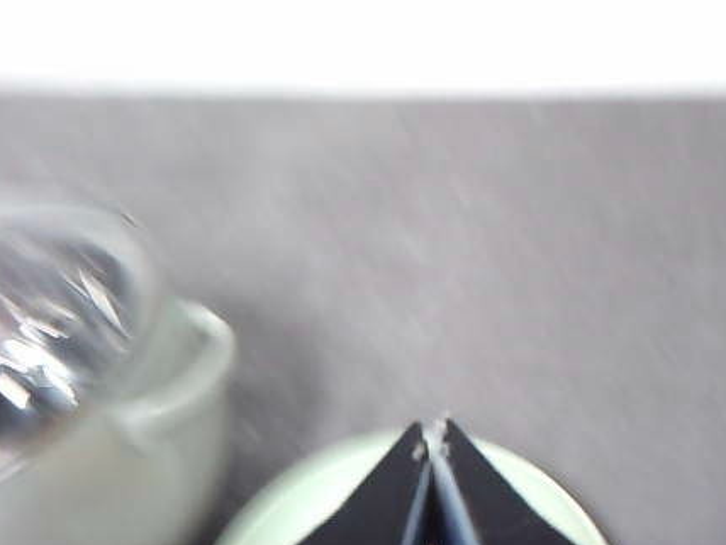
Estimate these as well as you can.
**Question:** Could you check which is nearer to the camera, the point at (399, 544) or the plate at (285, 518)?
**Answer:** The point at (399, 544).

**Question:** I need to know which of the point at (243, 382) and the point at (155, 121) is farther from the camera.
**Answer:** The point at (155, 121).

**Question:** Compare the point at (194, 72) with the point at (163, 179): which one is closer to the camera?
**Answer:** The point at (163, 179).

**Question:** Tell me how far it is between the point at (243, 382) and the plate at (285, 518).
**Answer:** 0.133m.

